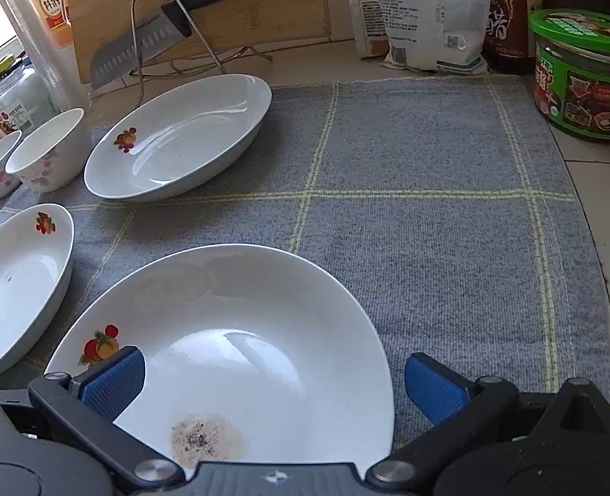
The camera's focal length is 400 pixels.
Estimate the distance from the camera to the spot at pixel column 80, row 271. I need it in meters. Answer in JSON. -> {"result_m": 0.283}
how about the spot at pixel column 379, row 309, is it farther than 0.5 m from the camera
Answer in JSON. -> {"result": false}
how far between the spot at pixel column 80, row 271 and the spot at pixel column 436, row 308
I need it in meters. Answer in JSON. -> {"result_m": 0.258}
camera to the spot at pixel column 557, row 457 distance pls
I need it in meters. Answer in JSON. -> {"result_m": 0.052}
